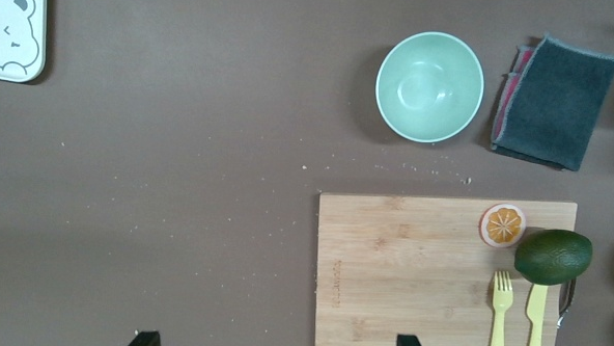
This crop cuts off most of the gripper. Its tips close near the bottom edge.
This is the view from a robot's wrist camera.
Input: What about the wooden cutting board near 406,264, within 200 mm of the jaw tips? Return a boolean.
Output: false
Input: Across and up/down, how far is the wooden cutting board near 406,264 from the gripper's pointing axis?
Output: 143 mm right; 70 mm down
